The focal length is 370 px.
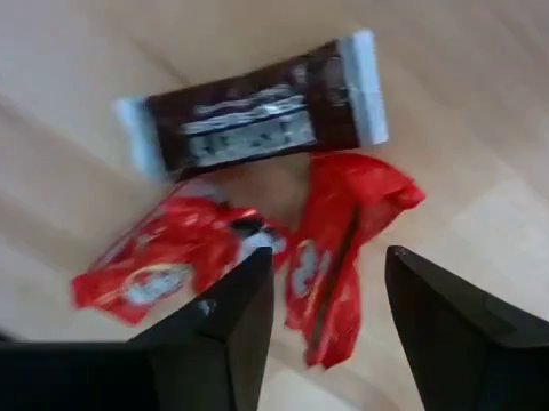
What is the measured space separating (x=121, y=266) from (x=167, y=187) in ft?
0.112

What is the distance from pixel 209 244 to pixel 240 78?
0.169ft

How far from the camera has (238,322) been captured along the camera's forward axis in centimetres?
6.4

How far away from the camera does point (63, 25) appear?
0.113 m

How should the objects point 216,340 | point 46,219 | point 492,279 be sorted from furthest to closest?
1. point 46,219
2. point 492,279
3. point 216,340

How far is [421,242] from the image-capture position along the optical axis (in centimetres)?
12.7

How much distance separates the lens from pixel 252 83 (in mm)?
101

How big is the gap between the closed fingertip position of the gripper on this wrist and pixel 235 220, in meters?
0.035

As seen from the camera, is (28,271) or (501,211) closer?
(501,211)

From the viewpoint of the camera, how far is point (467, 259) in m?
0.127

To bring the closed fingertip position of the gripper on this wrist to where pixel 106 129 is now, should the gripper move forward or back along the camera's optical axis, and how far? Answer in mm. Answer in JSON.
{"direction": "forward", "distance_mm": 21}

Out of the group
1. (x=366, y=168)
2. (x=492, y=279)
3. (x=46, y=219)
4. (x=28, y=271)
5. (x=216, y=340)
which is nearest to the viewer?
(x=216, y=340)

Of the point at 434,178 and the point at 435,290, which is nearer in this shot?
the point at 435,290

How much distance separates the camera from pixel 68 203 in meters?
0.152

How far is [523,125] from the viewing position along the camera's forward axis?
0.099 metres

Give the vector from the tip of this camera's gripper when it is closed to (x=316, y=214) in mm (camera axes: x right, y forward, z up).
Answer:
(-7, 3, 16)

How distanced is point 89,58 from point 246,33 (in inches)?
1.98

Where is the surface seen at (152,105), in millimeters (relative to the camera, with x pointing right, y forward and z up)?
(-34, 109, 28)

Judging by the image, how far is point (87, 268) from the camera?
0.560 feet

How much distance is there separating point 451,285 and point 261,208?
0.235 ft

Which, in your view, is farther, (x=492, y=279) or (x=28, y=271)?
(x=28, y=271)

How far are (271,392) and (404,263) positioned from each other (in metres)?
0.136

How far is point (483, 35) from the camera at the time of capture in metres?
0.090

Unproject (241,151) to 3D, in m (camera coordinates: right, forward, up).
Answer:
(-0.009, 0.107, 0.015)

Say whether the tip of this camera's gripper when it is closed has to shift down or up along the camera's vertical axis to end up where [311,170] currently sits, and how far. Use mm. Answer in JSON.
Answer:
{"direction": "up", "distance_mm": 29}

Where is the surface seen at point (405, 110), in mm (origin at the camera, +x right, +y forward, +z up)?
(38, 104, 27)

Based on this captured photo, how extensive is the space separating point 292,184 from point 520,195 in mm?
72
